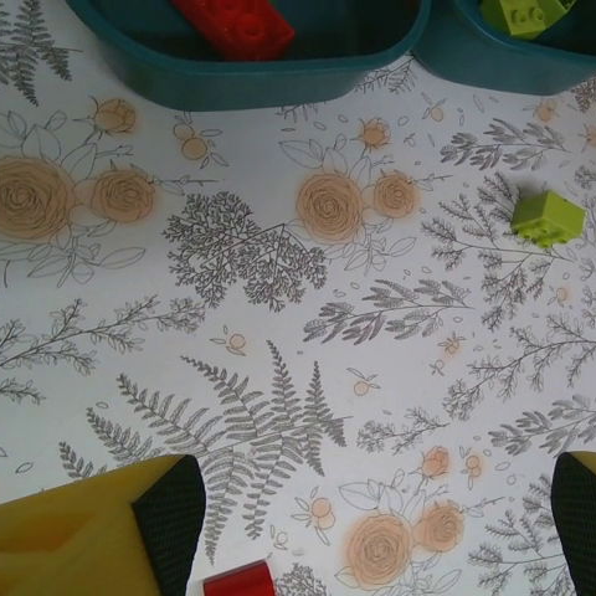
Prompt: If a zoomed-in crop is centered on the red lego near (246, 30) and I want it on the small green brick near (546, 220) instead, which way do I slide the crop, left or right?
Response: right

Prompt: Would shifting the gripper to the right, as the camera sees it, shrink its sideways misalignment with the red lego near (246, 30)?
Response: no

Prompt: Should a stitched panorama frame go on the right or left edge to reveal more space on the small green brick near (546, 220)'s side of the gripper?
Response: right

